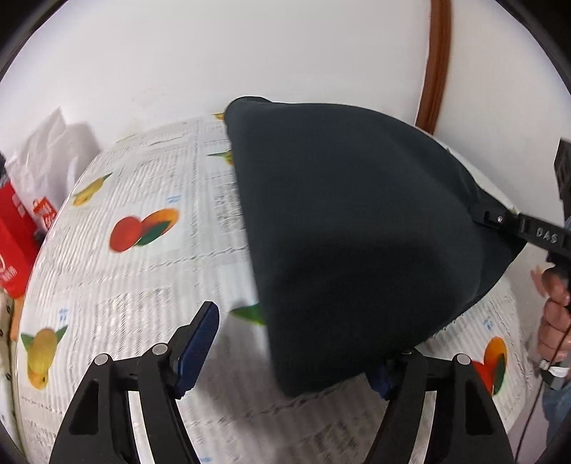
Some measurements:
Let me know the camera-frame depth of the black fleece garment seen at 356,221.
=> ~112 mm
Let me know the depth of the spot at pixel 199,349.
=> ~81 mm
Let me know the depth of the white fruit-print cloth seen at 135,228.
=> ~177 mm
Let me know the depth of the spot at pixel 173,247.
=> ~164 mm
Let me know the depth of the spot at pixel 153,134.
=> ~353 mm
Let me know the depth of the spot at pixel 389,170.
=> ~137 mm
